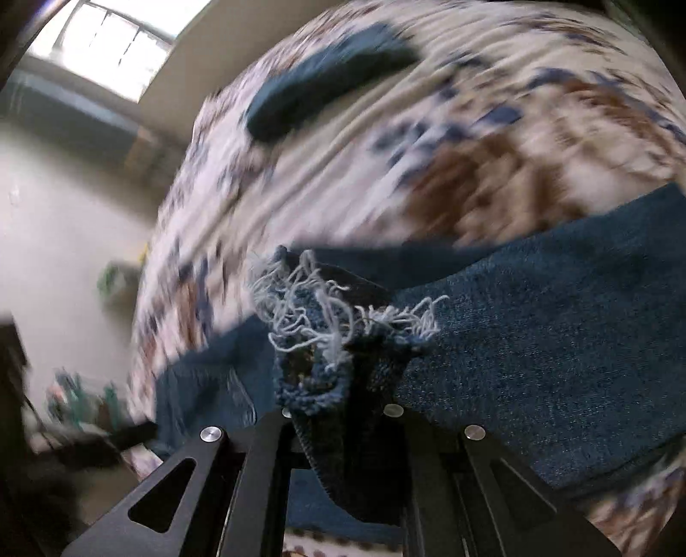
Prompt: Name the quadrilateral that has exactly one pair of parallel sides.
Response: A trapezoid (or trapezium)

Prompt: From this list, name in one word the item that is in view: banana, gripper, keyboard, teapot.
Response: Gripper

Prompt: Please report the distance between the lens and the point at 536,342. Report lengths in millimeters.
Response: Around 99 mm

Prompt: What depth does the camera see the spot at 514,306 at in millimeters?
Response: Around 109 mm

Prompt: What's the distance from my viewpoint to the spot at 212,442 in millimeters?
Response: Around 60 mm

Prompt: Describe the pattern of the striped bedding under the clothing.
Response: It's floral, not striped.

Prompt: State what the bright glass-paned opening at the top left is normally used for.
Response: A window is normally used to let daylight into a room.

